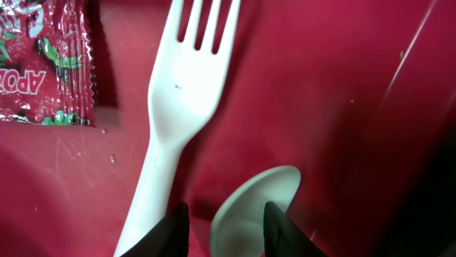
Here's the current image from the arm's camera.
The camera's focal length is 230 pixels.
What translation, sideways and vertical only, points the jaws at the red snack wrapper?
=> Left: 6.4 cm / up: 4.9 cm.
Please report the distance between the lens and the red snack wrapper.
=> 8.2 cm.
